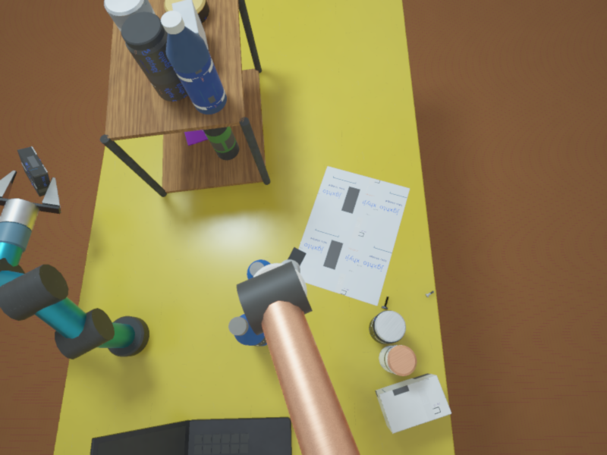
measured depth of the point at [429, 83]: 2.052 m
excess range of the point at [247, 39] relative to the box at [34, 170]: 0.165 m
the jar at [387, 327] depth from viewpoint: 0.729 m
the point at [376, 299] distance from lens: 0.858 m
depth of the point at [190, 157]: 0.989 m
